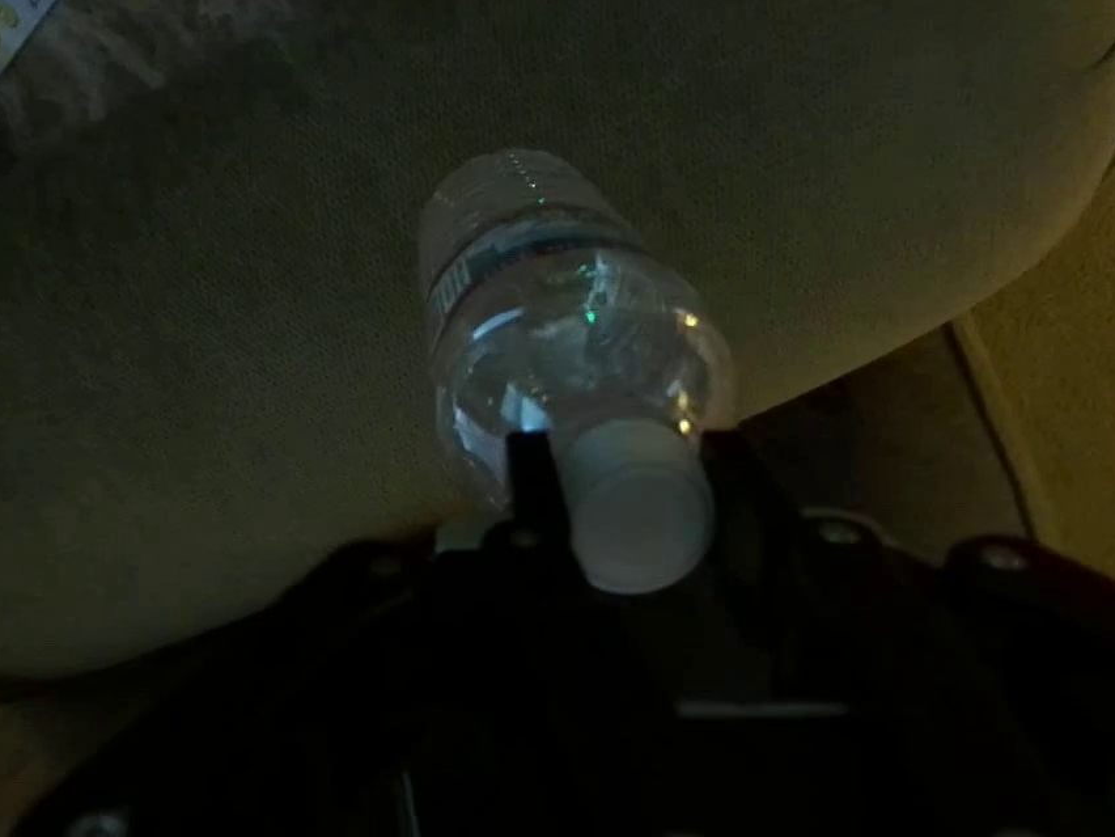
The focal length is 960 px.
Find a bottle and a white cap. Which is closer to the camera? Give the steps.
Bottle: at (577, 347), depth ≈ 18.1 cm
White cap: at (630, 472), depth ≈ 15.4 cm
Comparison: 15.4 < 18.1
Closer: white cap
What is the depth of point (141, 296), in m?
0.42
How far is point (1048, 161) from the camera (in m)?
0.41
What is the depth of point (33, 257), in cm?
43.2
